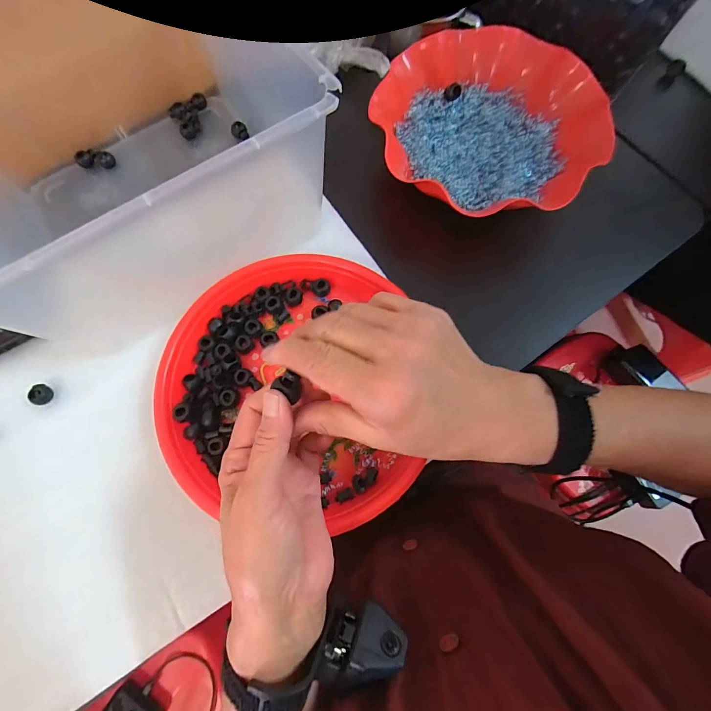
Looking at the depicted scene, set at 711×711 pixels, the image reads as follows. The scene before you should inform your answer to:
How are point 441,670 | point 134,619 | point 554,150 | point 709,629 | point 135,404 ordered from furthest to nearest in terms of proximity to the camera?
point 554,150, point 135,404, point 134,619, point 441,670, point 709,629

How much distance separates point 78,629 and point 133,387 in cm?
19.6

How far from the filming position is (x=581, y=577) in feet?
0.737

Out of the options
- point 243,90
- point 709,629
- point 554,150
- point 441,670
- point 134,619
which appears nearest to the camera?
point 709,629

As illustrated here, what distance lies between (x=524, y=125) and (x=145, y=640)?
1.983ft

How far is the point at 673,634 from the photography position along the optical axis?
0.175 meters

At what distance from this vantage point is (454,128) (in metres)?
0.408

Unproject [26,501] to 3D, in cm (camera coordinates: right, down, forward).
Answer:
(-28.7, 12.7, 31.9)

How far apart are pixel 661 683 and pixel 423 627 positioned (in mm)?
122

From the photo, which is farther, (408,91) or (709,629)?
(408,91)

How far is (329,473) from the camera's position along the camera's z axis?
0.312 m

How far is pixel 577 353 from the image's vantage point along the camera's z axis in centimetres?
67.1

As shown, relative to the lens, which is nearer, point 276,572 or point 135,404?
point 276,572

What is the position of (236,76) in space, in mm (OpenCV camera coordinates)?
(-142, -334, 437)

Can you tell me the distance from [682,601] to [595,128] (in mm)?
391

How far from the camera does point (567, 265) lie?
1.353 ft

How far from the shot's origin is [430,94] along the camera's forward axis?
403 mm

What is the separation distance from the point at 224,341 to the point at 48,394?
6.70 inches

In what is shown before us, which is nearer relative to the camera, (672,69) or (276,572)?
(276,572)

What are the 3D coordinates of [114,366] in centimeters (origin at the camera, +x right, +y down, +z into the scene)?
(-23.0, 1.1, 34.8)

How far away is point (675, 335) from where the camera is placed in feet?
2.373

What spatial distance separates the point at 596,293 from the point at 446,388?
0.977 feet

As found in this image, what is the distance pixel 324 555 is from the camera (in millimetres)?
215
